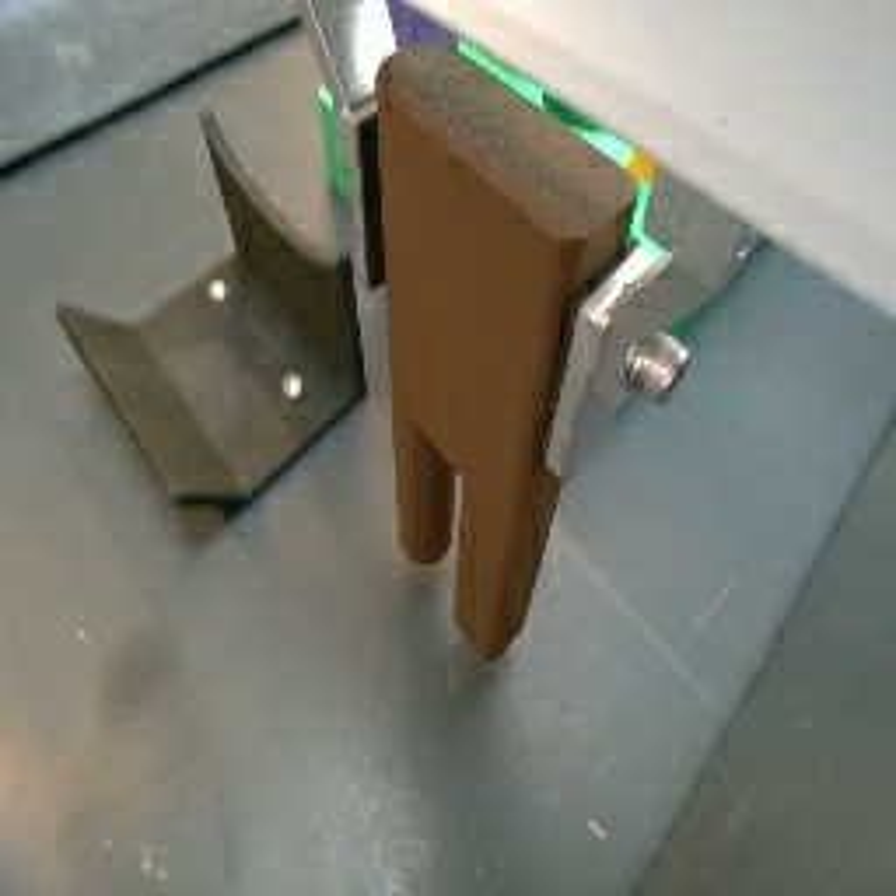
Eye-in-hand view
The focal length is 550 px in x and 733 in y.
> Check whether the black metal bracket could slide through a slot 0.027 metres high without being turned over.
No.
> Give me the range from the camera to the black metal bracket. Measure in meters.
0.301
